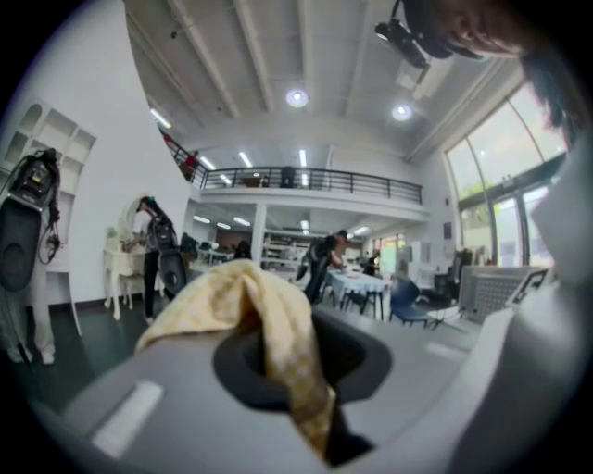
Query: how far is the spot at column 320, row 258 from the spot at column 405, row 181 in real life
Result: About 5.00 meters
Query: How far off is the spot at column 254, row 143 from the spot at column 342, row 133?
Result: About 3.04 meters
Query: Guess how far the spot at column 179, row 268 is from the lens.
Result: About 1.21 meters
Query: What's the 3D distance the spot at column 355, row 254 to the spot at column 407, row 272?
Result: About 2.39 meters
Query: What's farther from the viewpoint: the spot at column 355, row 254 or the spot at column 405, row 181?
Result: The spot at column 355, row 254
